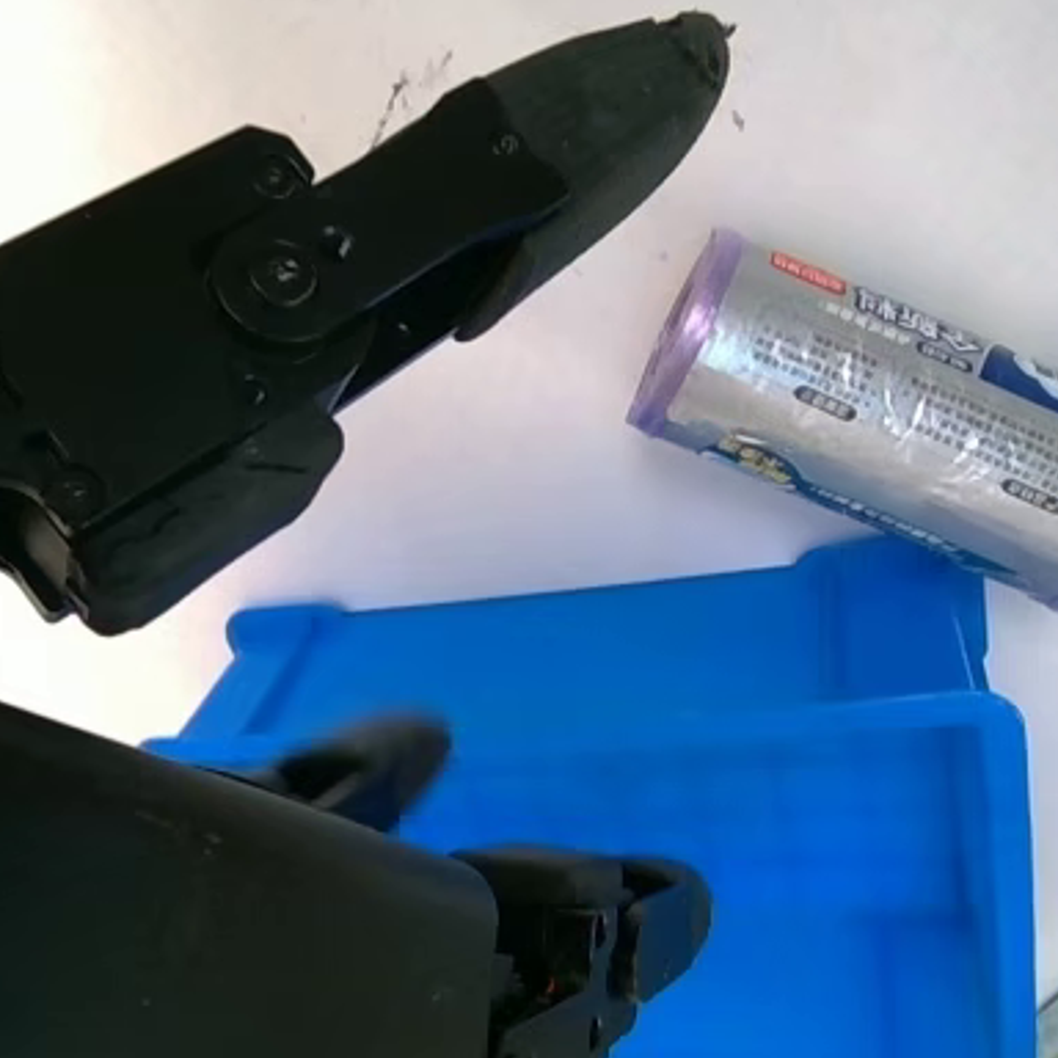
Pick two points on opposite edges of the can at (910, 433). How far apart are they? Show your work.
Real span: about 4.7 cm
Opposite edges: (871, 525), (955, 330)
Span in the image = sqrt((955 - 871)^2 + (525 - 330)^2) = 212 px
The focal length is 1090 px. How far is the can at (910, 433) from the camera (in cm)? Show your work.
Distance from the camera = focal length * real span / span in the image = 1090 * 4.7 / 212 = 24.2 cm
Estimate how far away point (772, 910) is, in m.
0.393
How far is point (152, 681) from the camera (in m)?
0.417
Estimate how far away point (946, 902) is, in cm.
36.8
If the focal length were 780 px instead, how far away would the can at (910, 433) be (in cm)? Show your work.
Distance from the camera = focal length * real span / span in the image = 780 * 4.7 / 212 = 17.3 cm
